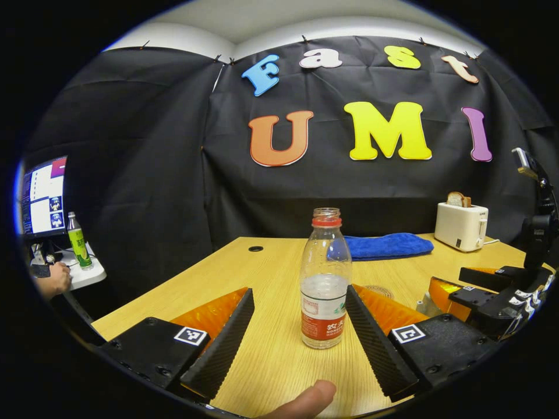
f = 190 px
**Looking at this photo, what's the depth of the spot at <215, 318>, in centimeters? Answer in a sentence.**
The camera sees the spot at <215, 318> at a depth of 9.3 cm.

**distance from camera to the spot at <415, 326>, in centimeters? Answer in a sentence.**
From the lens, the spot at <415, 326> is about 5.5 cm away.

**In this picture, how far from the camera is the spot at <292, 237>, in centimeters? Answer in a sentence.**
The depth of the spot at <292, 237> is 76.8 cm.

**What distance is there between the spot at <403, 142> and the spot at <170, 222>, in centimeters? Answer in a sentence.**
Measured point to point, the spot at <403, 142> and the spot at <170, 222> are 99.6 cm apart.

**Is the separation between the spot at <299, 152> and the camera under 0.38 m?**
No

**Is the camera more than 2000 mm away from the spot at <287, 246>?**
No

